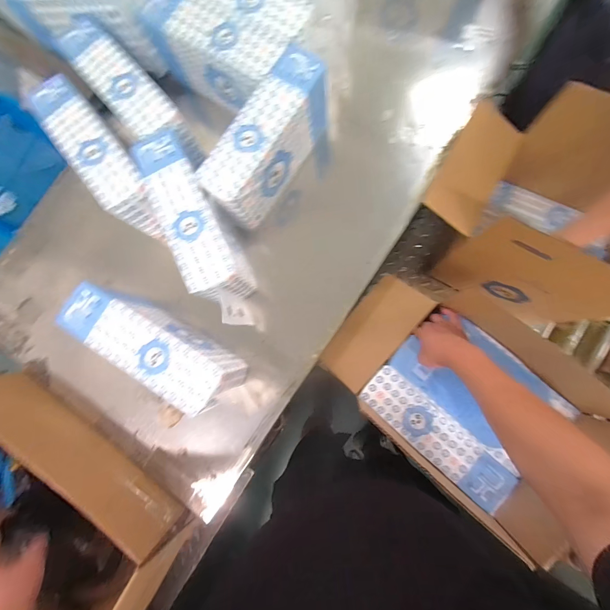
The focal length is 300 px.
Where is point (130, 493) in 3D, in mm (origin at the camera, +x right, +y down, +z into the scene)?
(-350, 379, 600)

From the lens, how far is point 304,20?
581 millimetres

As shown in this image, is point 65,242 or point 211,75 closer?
point 211,75

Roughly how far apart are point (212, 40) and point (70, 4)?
0.32 m

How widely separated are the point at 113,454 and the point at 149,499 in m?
0.12

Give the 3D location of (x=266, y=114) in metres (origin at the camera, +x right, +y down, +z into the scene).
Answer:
(-0.071, -0.352, 0.552)

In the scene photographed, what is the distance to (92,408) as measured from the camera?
691 mm

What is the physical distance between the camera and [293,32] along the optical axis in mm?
579

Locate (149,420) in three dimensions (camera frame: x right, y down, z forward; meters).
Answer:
(-0.335, 0.249, 0.646)

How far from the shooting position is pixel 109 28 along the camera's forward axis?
2.073 feet

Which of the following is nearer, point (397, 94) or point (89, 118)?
point (89, 118)

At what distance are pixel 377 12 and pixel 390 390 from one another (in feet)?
3.28

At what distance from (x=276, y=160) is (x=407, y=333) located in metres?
0.44

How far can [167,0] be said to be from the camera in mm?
607

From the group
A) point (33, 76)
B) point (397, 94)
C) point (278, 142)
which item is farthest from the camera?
point (33, 76)

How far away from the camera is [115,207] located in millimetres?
560

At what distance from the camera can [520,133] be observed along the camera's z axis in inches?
24.74

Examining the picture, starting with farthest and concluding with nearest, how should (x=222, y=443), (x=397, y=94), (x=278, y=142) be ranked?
1. (x=397, y=94)
2. (x=222, y=443)
3. (x=278, y=142)

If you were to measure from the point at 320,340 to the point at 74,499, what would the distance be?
541mm

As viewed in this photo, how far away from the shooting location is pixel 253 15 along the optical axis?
58.7 cm

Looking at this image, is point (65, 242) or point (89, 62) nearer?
point (89, 62)

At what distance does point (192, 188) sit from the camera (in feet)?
1.79

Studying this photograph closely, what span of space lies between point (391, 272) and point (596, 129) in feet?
1.79
